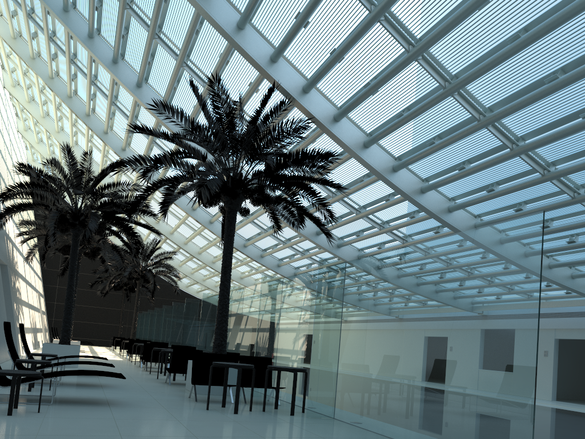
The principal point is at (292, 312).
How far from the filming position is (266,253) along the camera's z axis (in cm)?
2311

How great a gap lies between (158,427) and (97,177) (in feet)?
36.1

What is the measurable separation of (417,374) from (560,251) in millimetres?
8871

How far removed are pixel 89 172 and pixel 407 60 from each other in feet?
32.5

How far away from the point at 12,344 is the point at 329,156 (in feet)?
25.3

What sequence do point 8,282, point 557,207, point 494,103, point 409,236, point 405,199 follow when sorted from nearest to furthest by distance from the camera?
point 494,103 → point 557,207 → point 405,199 → point 409,236 → point 8,282

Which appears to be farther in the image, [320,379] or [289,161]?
[289,161]

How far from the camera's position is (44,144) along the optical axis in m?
31.4

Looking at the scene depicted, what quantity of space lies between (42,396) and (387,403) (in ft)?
17.7

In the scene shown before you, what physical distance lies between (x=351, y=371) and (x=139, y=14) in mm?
11274

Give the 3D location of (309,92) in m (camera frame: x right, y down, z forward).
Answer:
(0.39, -5.05, 11.45)

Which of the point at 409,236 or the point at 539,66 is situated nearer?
the point at 409,236

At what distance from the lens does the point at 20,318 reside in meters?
20.0

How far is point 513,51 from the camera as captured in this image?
792 cm

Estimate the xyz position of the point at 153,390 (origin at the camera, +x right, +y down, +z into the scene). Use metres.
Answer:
(-2.88, 1.62, 10.35)

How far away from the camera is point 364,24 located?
8954 mm

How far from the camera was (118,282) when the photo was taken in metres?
34.3

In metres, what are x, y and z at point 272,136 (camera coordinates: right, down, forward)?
(-0.40, -3.59, 10.17)

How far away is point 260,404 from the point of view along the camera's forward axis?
9.34 meters

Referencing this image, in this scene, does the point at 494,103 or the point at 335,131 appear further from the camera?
the point at 335,131

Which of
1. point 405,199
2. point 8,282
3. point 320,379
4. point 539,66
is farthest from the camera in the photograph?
point 539,66

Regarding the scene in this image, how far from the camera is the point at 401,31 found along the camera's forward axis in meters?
8.89

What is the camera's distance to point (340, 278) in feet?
27.6
